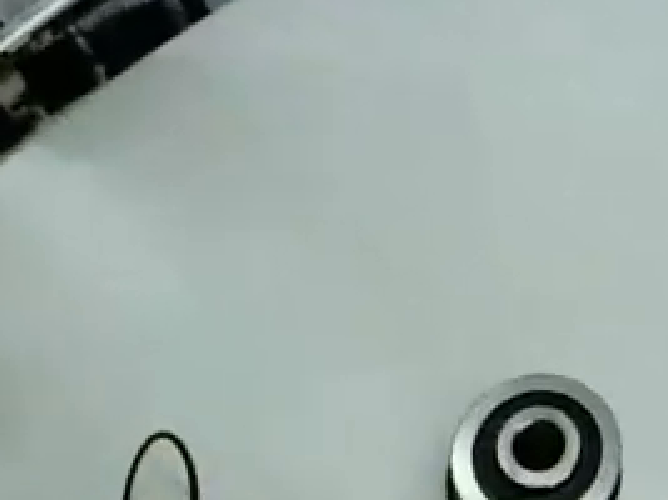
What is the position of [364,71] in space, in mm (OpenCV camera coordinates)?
(23, -112, 324)

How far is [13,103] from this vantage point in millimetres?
3282

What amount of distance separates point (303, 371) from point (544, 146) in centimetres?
14.2

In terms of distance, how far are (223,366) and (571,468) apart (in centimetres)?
12.2

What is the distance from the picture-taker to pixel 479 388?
149mm

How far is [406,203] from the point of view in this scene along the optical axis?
0.218 m

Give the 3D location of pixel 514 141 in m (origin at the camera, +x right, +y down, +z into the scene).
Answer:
(0.084, -0.048, 0.228)

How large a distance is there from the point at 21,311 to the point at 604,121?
30.7 cm

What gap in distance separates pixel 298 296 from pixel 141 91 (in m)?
0.344

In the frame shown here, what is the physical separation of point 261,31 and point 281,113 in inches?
7.57

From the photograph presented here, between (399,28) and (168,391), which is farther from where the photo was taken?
(399,28)

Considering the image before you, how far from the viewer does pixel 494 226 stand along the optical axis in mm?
194

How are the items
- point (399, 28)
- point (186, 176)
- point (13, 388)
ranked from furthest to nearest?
point (399, 28)
point (186, 176)
point (13, 388)

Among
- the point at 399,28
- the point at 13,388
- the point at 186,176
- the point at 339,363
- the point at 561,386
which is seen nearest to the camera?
the point at 561,386

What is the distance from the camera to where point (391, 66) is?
0.318m

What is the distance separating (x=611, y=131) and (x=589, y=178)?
3.7 centimetres

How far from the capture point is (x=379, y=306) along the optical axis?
18.3 cm

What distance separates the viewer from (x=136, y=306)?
219mm

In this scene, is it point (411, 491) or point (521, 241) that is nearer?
point (411, 491)

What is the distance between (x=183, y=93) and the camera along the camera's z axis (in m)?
0.401

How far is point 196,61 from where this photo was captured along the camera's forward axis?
0.456 metres

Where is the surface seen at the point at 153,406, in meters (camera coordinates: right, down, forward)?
(-0.062, 0.057, 0.175)

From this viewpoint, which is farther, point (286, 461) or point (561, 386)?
point (286, 461)
